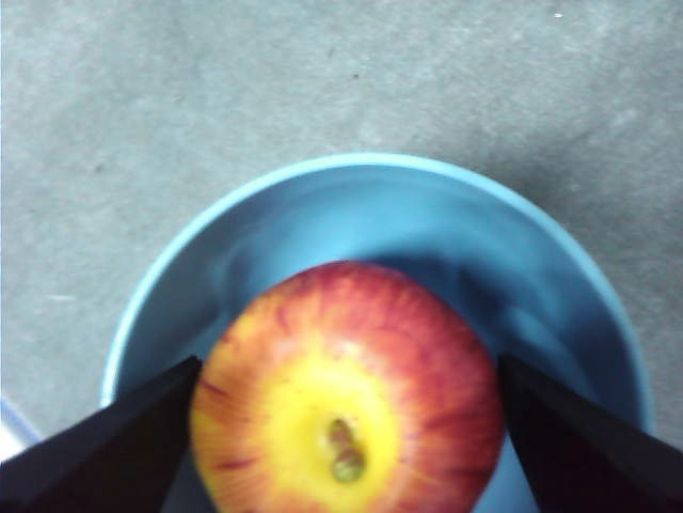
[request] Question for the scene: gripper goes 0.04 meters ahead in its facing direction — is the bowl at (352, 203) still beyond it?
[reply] no
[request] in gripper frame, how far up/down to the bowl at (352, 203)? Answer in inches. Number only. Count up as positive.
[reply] 1.5
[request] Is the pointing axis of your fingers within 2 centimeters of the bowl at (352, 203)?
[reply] no
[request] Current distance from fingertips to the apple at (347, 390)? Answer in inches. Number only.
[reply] 1.0
